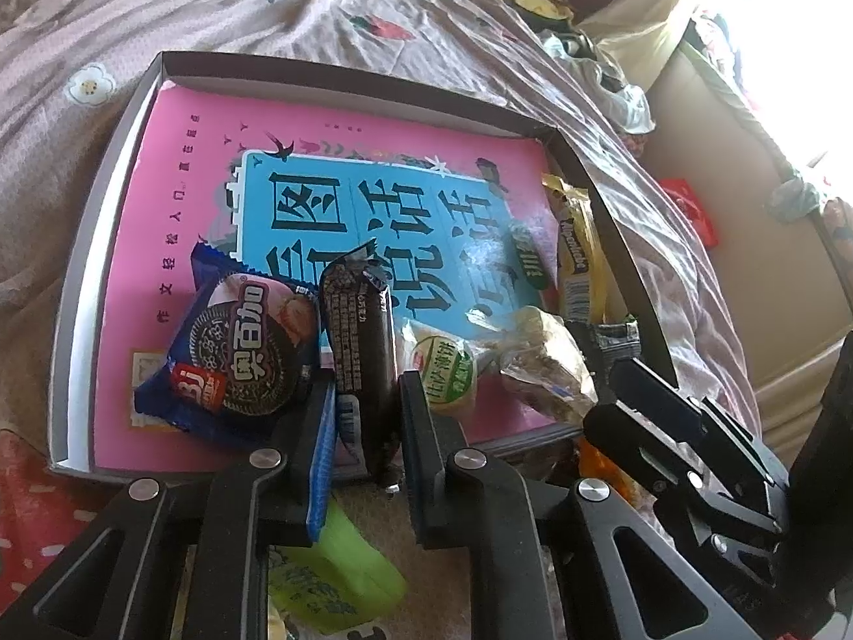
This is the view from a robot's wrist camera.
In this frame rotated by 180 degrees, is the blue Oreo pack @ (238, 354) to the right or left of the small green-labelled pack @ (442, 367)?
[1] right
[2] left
1
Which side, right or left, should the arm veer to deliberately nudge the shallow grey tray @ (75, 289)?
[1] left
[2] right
1
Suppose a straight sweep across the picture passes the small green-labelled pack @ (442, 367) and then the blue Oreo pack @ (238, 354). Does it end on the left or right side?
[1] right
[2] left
2
